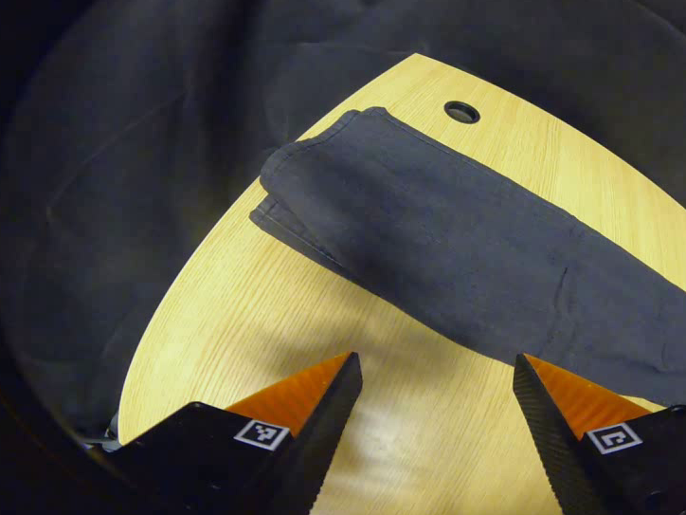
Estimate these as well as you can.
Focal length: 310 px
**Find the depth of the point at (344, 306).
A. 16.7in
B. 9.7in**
B.

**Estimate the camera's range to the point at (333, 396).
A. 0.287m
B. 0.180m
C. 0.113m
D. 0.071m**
C.

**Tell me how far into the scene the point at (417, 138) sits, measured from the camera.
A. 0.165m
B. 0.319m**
B.

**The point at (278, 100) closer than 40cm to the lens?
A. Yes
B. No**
B.

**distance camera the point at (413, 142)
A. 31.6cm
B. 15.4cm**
A.

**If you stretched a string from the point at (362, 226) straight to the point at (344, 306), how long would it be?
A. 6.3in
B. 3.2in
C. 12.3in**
B.

